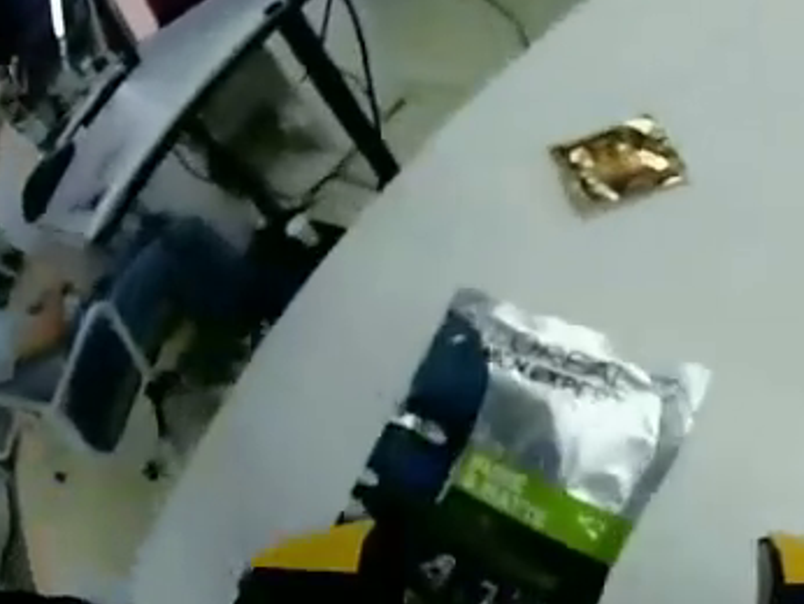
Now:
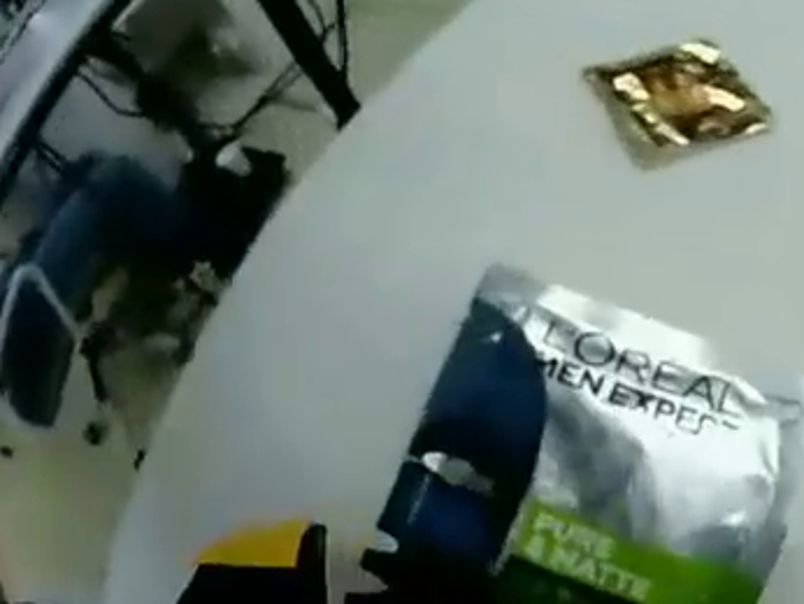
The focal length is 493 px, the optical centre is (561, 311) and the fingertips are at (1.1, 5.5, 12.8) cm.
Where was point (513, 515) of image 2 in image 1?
[455, 458]
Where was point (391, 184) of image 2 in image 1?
[402, 238]
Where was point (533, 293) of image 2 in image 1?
[488, 307]
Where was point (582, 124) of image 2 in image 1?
[542, 189]
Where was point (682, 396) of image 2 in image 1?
[583, 375]
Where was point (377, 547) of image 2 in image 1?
[365, 480]
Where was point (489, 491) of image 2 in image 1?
[442, 442]
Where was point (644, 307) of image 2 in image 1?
[567, 315]
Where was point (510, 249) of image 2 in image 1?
[478, 279]
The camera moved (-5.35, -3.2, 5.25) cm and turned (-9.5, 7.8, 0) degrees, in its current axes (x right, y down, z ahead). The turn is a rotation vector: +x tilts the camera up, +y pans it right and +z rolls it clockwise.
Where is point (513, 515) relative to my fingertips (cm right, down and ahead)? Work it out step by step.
Match in image 1: (455, 458)
Lens distortion: small
With the camera's turn undone = (455, 458) rotated by (9.5, -7.8, 0) degrees = (387, 376)
Parallax in y = 376 - 515 = -139 px
Pixels from centre = 376 - 311 = 65 px
Depth = (focal length * move down - pixels from centre * move ahead) / parallax = (493 * (-3.2) - 65 * 5.25) / (-139) = (-1577.6 - 341.25) / (-139) = -1918.85 / (-139) = 13.8 cm
Right of the camera: about -1.4 cm
Down from the camera: about 6.1 cm
Offset = (right, down, depth) - fingertips = (-1.4, 6.1, 13.8) - (1.1, 5.5, 12.8) = (-2.5, 0.6, 1.0) cm
Between the fingers? maybe
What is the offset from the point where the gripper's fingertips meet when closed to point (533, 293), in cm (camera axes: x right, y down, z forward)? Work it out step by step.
Match in image 1: (488, 307)
Lens distortion: small
With the camera's turn undone = (488, 307) rotated by (9.5, -7.8, 0) degrees = (416, 223)
Parallax in x = 416 - 533 = -117 px
Pixels from centre = 416 - 561 = -145 px
Depth = (focal length * move right - pixels from centre * move ahead) / parallax = (493 * (-5.35) - (-145) * 5.25) / (-117) = (-2637.55 - (-761.25)) / (-117) = -1876.3 / (-117) = 16.0 cm
Right of the camera = (x - centre x) * depth / focal length = (533 - 561) * 16.0 / 493 = -0.9 cm
Down from the camera = (y - centre y) * depth / focal length = (293 - 311) * 16.0 / 493 = -0.6 cm
Offset = (right, down, depth) - fingertips = (-0.9, -0.6, 16.0) - (1.1, 5.5, 12.8) = (-2.0, -6.1, 3.2) cm
Between the fingers? no
